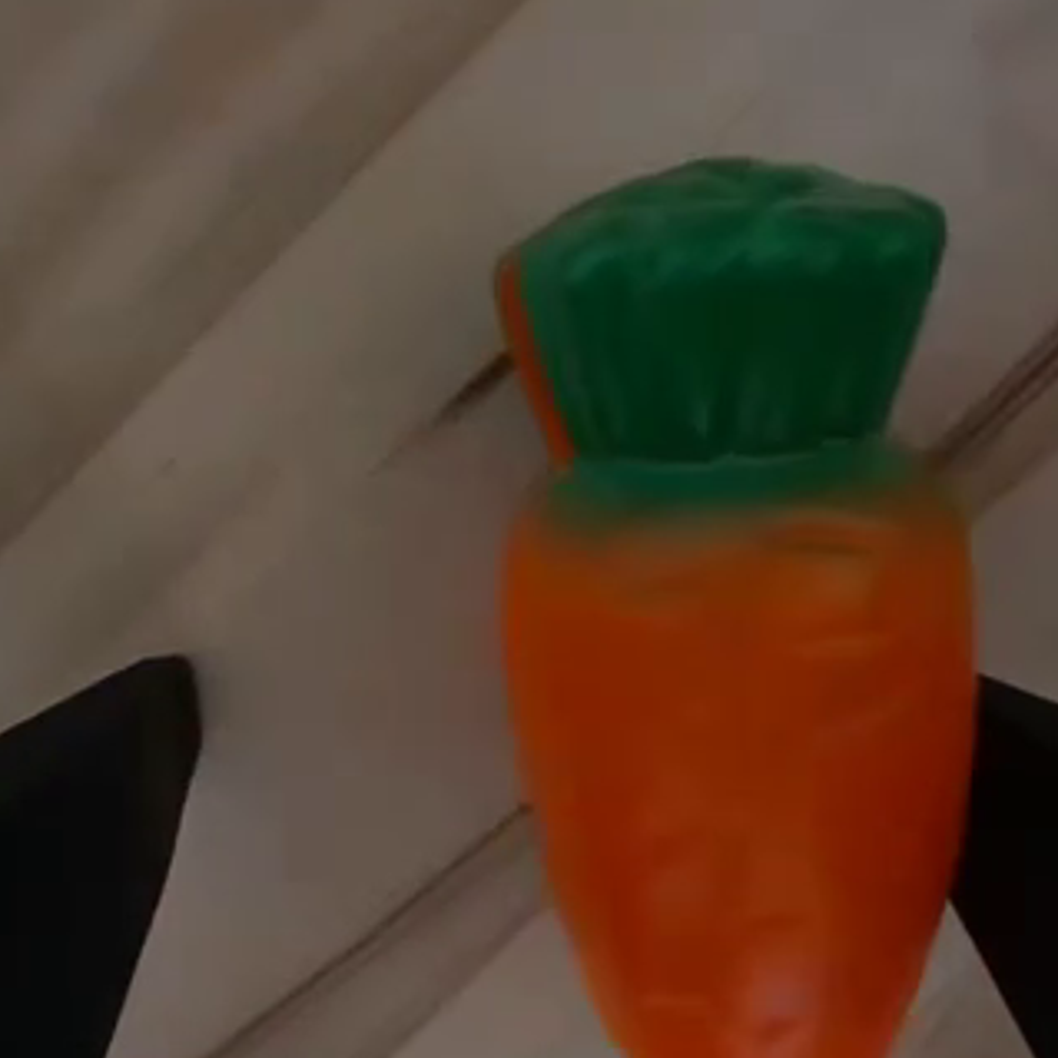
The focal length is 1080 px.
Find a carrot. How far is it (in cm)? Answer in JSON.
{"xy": [741, 572], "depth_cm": 7.4}
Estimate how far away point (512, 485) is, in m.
0.10
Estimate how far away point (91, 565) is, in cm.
9.7
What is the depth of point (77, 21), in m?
0.08
